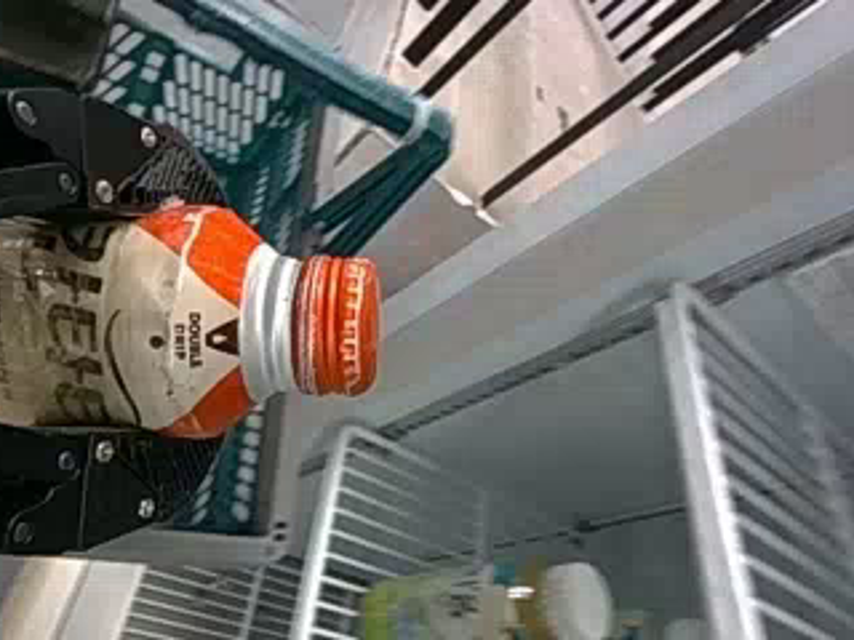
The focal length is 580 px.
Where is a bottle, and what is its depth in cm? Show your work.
Pixel: (124, 324)
Endpoints: (150, 214), (150, 428)
Apparent span = 428 - 214 = 214 px
True span: about 5.1 cm
Depth = focal length * true span / apparent span = 580 * 5.1 / 214 = 13.8 cm
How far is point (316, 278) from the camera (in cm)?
14.0
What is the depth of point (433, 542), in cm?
57.4
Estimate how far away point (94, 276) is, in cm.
13.4
